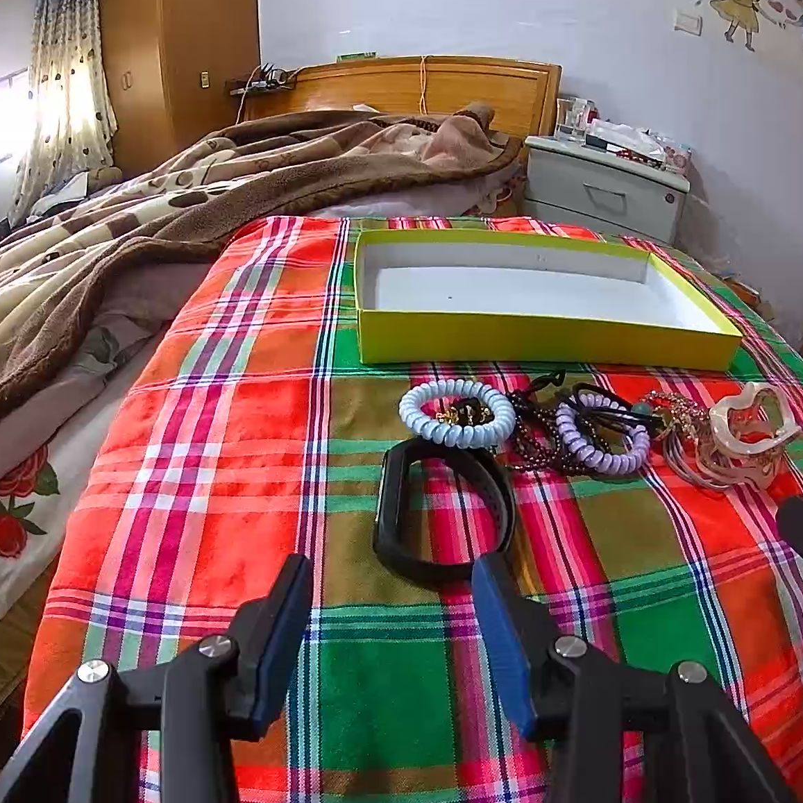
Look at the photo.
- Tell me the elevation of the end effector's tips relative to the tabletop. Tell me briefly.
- The drop is 2.1 cm.
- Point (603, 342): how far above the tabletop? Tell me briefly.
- It's 1.5 cm up.
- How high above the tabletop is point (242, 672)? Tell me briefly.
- Its height is 6.0 cm.
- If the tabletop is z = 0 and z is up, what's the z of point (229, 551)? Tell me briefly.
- It's 0.0 cm up.
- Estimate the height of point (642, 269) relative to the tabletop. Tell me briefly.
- It's 1.6 cm up.
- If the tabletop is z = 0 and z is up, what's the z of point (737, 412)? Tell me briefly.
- It's 2.7 cm up.
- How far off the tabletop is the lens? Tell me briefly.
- The camera is at 14.1 cm.
